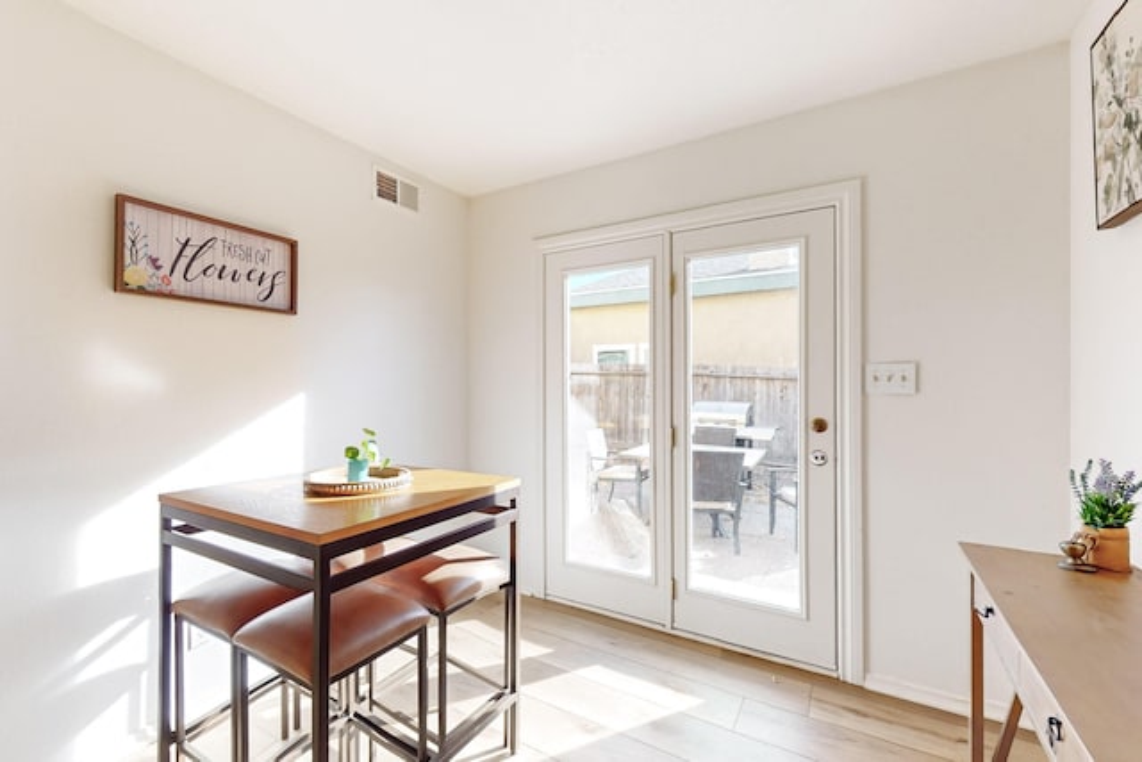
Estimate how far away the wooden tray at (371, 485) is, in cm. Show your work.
Endpoints: (303, 483), (412, 479)
Actual span: about 33.4 cm
Span in the image = sqrt((412 - 303)^2 + (483 - 479)^2) = 109 px
Focal length: about 500 px
Distance = focal length * actual span / span in the image = 500 * 33.4 / 109 = 153.2 cm
